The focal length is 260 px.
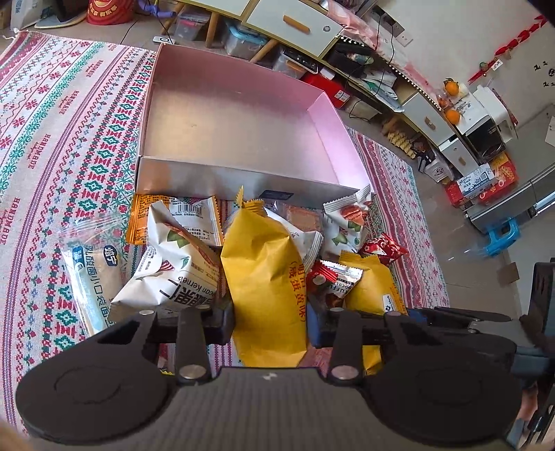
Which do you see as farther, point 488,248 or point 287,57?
point 488,248

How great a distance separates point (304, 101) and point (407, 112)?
1.19 metres

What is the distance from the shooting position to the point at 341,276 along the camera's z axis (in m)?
0.20

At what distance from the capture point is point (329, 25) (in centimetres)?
78.8

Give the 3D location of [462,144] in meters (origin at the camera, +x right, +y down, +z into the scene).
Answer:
(1.293, -0.626, 1.291)

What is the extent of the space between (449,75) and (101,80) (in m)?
1.85

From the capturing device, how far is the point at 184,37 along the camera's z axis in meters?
0.85

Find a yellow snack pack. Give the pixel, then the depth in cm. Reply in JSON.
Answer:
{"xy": [265, 278], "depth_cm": 12.6}

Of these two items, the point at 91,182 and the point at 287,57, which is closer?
the point at 91,182

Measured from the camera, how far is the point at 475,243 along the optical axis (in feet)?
6.01

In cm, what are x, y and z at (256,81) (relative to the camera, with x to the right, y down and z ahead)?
(-1.8, -21.5, 30.9)

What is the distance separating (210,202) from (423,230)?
40.5 centimetres

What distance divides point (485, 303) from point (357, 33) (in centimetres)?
213.3

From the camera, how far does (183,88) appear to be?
266mm

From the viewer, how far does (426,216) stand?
1.35 meters

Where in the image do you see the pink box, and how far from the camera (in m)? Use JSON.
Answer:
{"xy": [236, 115], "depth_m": 0.291}

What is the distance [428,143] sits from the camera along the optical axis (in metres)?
1.41

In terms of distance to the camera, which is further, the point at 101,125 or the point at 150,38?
the point at 150,38

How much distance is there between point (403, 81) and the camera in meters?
1.07
